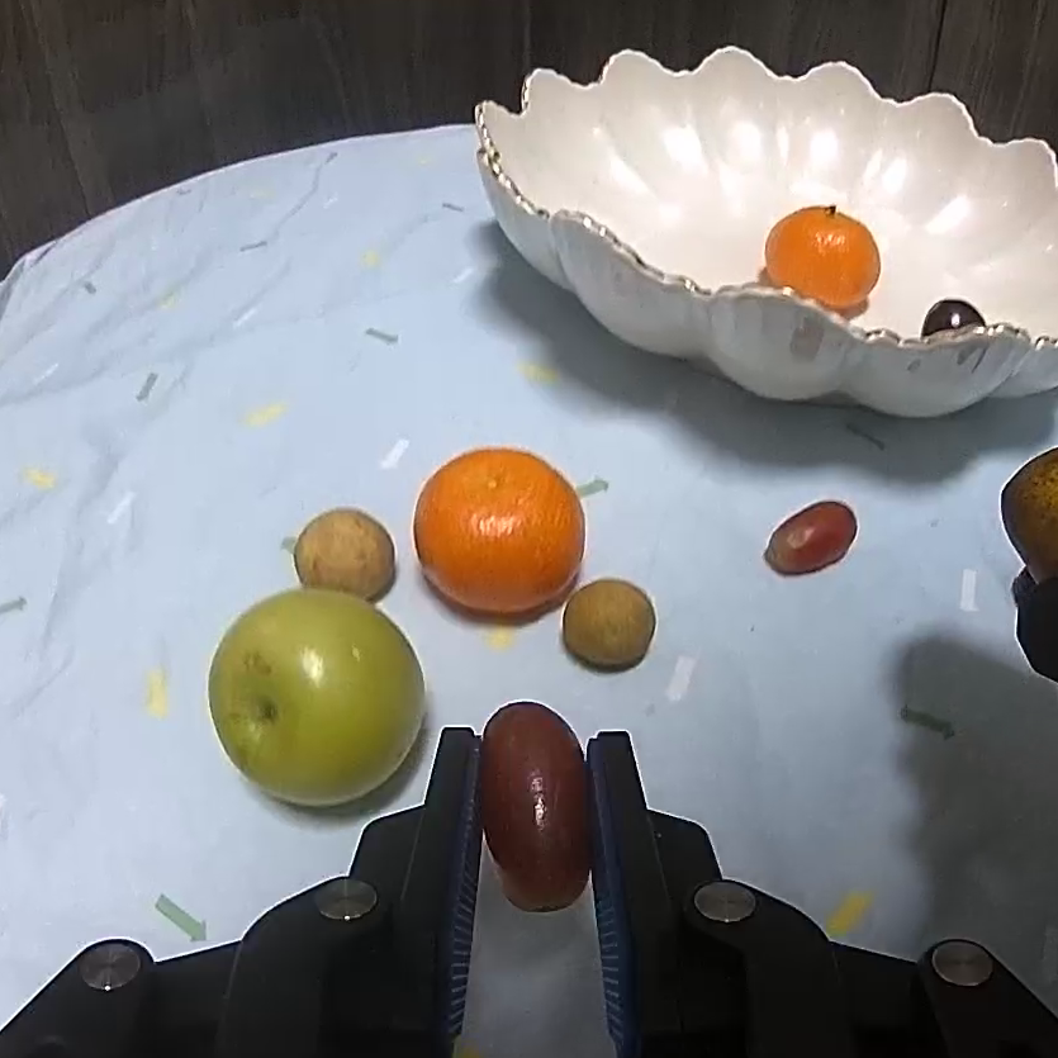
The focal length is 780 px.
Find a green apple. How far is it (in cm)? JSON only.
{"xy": [316, 698], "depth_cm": 15.1}
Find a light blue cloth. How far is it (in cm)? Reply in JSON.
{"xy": [160, 403], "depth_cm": 27.3}
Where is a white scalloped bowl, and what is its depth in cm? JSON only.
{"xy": [667, 303], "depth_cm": 21.6}
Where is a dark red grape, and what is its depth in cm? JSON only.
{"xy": [534, 821], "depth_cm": 10.3}
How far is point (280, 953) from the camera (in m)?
0.064
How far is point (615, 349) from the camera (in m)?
0.287
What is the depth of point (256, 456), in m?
0.252
